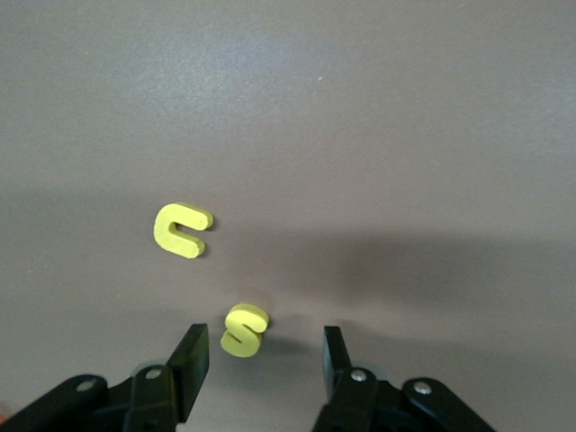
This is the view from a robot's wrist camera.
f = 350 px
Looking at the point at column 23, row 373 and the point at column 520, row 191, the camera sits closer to the point at column 520, row 191.
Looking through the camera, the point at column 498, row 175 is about 0.156 metres away.
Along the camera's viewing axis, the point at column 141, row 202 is 0.171 metres out.
